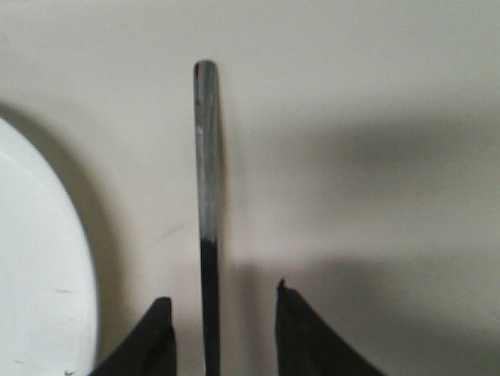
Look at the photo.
My fingers vs the plate at (x=16, y=296): how far apart, left to right, in cm? 8.0 cm left
How far past the fingertips, in the pointing direction, is the plate at (x=16, y=296), in cm? 4.9 cm
